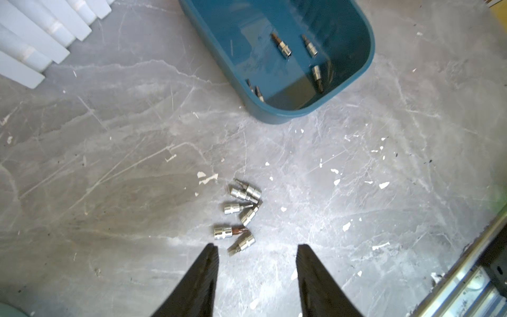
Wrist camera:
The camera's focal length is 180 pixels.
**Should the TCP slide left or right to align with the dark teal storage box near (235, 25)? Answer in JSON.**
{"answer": "left"}

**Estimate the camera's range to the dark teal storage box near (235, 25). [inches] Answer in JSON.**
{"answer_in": 9.5}

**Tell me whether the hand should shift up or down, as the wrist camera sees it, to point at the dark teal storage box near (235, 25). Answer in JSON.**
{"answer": "up"}

